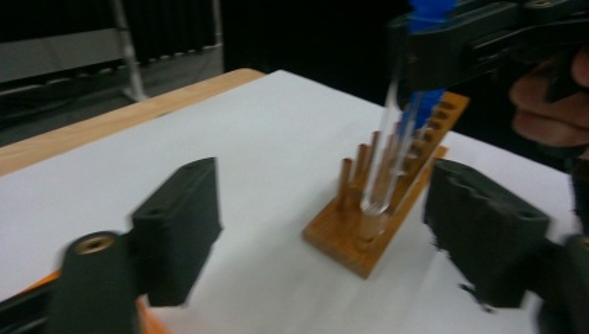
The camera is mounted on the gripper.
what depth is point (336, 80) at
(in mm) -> Looks like 1081 millimetres.
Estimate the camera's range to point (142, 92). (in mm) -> Close to 1695 millimetres.
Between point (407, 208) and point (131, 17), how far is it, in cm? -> Somewhere around 220.9 centimetres.
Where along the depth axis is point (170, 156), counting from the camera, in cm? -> It's about 35.8 centimetres away.
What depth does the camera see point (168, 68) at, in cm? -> Roughly 210.9 centimetres from the viewpoint.
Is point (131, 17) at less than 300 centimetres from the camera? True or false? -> true
